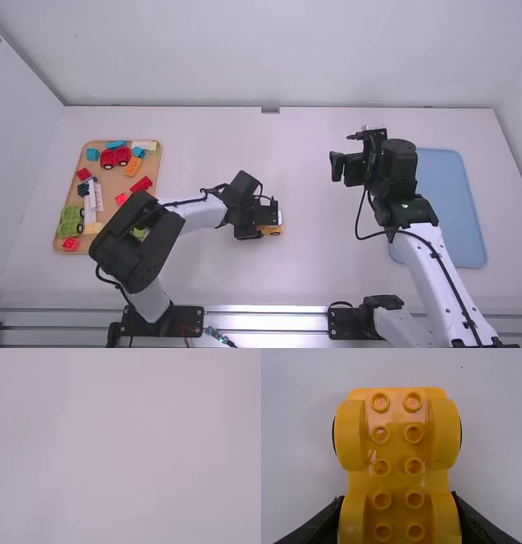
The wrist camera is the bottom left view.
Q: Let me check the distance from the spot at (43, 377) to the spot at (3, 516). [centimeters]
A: 18.4
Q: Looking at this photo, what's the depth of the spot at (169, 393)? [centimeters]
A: 42.6
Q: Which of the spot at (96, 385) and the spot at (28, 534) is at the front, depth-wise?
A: spot at (28, 534)
